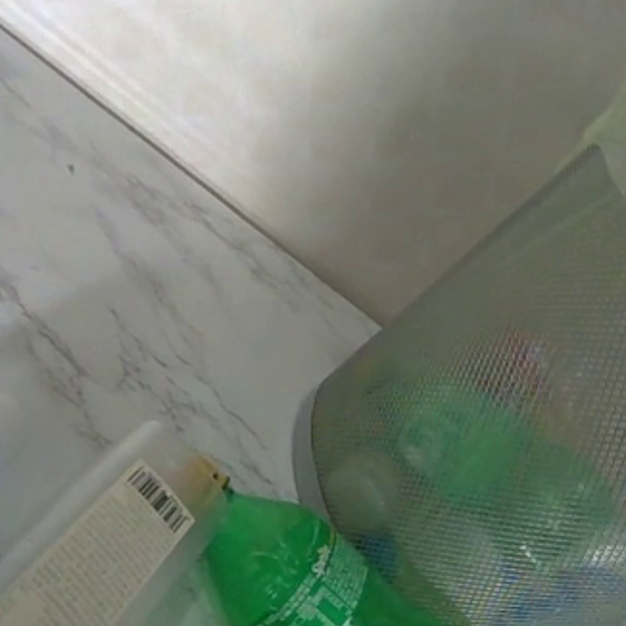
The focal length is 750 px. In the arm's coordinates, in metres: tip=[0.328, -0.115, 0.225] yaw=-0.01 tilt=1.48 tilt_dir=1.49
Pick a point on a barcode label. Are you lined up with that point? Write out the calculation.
Barcode label: at (144, 482)
Where the gripper would land if lowered vertically: below the picture
Error right in the picture ≈ 0.072 m
Error up in the picture ≈ 0.122 m
Picture right, in the arm's axes = (cos(yaw), sin(yaw)) = (cos(-0.01), sin(-0.01)) = (1.000, -0.010)
Picture up, in the arm's axes = (-sin(yaw), cos(yaw)) = (0.010, 1.000)
Move = error right · picture right + error up · picture up = 0.072 · (1.000, -0.010) + 0.122 · (0.010, 1.000) = (0.073, 0.121) m
Target = tip + move = (0.328, -0.115) + (0.073, 0.121) = (0.401, 0.006) m
Length of the move = √(0.073² + 0.121²) = 0.141 m
Lined up (within 0.02 m)? 0.141 ≥ 0.02, so no
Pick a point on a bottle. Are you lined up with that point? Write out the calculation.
Bottle: at (294, 584)
Where the gripper would land if lowered vertically: below the picture
Error right in the picture ≈ 0.156 m
Error up in the picture ≈ 0.116 m
Picture right, in the arm's axes = (cos(yaw), sin(yaw)) = (cos(-0.01), sin(-0.01)) = (1.000, -0.010)
Picture up, in the arm's axes = (-sin(yaw), cos(yaw)) = (0.010, 1.000)
Move = error right · picture right + error up · picture up = 0.156 · (1.000, -0.010) + 0.116 · (0.010, 1.000) = (0.157, 0.114) m
Target = tip + move = (0.328, -0.115) + (0.157, 0.114) = (0.485, -0.001) m
Length of the move = √(0.157² + 0.114²) = 0.194 m
Lined up (within 0.02 m)? 0.194 ≥ 0.02, so no
